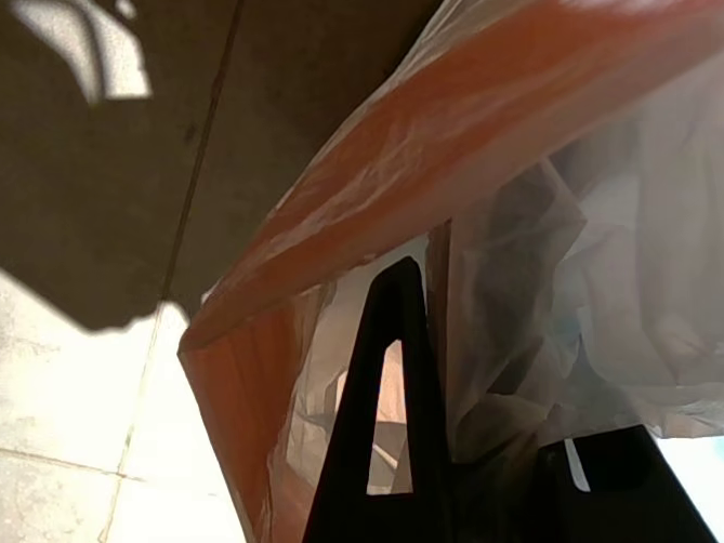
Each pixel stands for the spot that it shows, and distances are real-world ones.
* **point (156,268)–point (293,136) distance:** 9.7 cm
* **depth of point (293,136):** 35.3 cm
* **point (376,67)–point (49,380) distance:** 23.5 cm
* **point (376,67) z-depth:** 35.0 cm
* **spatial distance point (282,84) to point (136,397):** 18.3 cm
